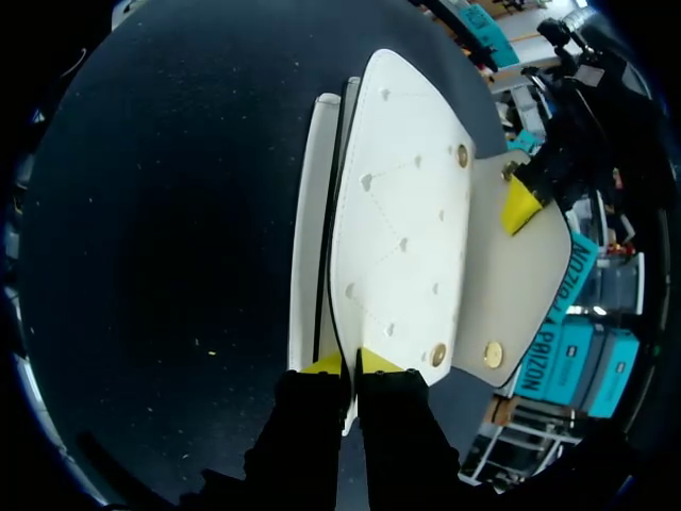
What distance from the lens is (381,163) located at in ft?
0.33

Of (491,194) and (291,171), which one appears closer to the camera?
(291,171)

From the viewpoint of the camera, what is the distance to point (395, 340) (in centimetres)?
12.7

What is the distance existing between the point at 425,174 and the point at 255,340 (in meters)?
0.14

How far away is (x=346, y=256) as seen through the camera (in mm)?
97

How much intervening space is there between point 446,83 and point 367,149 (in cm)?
29.2

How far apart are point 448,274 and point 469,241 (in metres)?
0.04

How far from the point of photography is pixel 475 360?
0.15 meters

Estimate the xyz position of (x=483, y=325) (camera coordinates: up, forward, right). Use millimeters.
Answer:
(-46, 148, 101)

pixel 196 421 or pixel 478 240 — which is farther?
pixel 478 240

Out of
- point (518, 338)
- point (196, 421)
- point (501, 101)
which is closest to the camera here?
point (196, 421)

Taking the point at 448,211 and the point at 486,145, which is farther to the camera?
the point at 486,145

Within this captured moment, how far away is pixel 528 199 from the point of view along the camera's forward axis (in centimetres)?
11.0

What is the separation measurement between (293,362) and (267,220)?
0.267 feet

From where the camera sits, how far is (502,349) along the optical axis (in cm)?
13.0

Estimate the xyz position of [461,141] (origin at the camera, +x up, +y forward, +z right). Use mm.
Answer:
(98, 144, 86)

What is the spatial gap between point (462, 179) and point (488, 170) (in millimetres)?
36

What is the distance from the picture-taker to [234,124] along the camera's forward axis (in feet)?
0.31

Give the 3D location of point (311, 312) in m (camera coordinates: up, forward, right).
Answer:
(-0.027, 0.127, -0.024)

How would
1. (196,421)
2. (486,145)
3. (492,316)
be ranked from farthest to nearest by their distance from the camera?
(486,145)
(492,316)
(196,421)

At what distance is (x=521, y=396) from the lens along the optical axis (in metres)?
0.70

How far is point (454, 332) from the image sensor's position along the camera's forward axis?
0.17m

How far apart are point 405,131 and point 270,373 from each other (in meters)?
0.15
